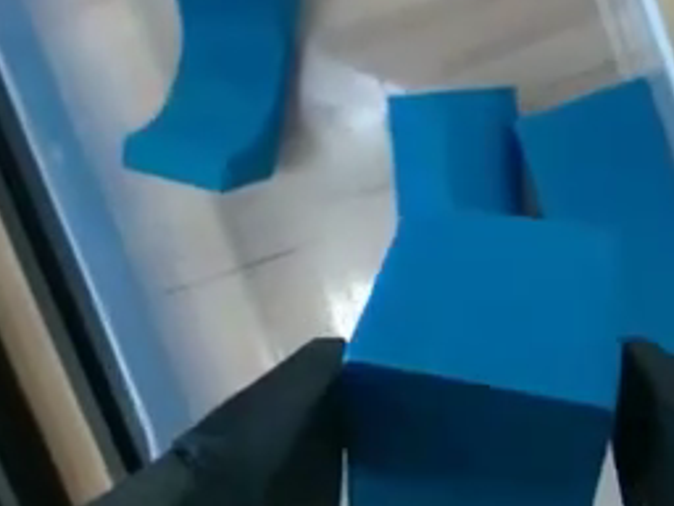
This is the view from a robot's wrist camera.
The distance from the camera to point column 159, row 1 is 9.6 inches.
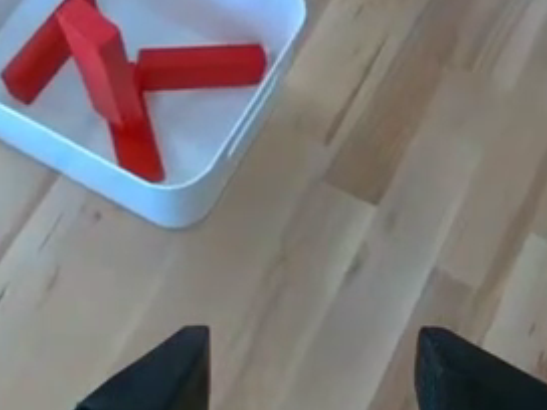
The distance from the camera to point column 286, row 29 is 14.7 inches.
